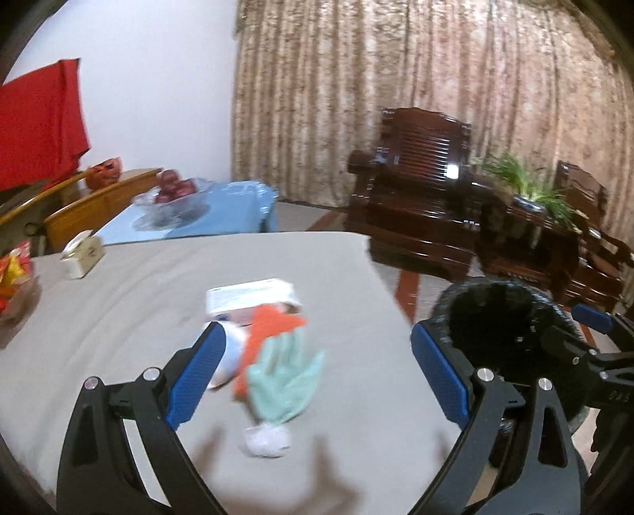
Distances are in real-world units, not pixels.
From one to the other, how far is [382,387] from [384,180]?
1.714 meters

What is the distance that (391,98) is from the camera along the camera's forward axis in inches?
62.96

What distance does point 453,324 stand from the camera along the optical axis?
0.353m

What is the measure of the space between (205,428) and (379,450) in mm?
173

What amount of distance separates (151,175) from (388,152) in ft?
5.393

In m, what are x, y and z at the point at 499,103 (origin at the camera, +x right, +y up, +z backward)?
(1.426, 1.239, -1.217)

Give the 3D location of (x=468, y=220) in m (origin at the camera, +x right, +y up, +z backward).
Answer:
(0.820, 0.219, -1.151)

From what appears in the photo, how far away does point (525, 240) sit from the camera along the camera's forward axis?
1584mm

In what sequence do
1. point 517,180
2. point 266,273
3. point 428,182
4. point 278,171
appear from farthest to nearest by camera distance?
1. point 278,171
2. point 428,182
3. point 517,180
4. point 266,273

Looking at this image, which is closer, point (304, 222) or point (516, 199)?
point (516, 199)

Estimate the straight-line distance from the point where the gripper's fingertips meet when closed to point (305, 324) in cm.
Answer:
20.3

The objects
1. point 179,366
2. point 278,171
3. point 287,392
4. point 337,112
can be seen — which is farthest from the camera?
point 278,171

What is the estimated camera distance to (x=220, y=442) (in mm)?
174

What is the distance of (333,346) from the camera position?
0.295m

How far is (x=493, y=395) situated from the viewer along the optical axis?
0.053 m

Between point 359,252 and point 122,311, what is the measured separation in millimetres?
477

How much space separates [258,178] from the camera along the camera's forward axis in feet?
7.835

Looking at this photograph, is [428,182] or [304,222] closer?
[428,182]

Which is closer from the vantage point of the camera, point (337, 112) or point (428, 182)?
point (428, 182)

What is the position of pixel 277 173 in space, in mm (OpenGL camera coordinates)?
(-417, 867, -2303)

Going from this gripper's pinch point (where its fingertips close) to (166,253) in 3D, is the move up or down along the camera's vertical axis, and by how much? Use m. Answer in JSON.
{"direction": "up", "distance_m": 0.049}

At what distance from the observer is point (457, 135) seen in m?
1.424

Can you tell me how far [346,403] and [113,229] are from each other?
0.828m

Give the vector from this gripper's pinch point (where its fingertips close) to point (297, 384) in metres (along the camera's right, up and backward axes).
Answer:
(-0.021, -0.087, -0.088)

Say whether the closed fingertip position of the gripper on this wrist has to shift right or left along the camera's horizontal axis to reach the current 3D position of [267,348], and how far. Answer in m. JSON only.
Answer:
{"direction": "left", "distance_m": 0.051}

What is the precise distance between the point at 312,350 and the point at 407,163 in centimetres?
172.8

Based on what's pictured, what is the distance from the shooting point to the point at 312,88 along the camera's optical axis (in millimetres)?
1814
